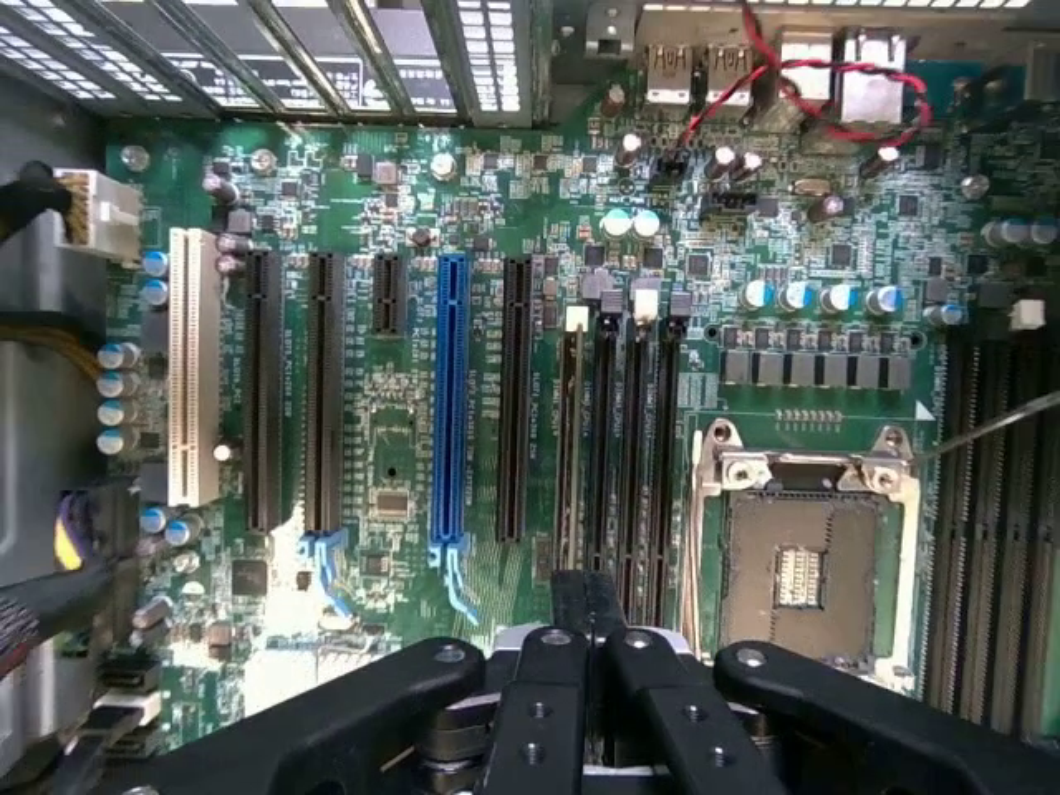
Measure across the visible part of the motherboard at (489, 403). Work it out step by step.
Actual size ≈ 27.3 cm
Edges: (105, 430), (948, 372)
Apparent size = √((948 − 105)² + (430 − 372)²) = 845 px
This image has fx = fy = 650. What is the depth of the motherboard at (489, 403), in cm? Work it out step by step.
Depth = focal length × actual size ÷ apparent size = 650 × 27.3 ÷ 845 = 21.0 cm
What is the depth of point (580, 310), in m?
0.199
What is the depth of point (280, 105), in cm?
19.9
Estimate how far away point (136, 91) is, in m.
0.188
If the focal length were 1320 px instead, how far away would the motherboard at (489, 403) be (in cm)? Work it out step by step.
Depth = focal length × actual size ÷ apparent size = 1320 × 27.3 ÷ 845 = 42.6 cm
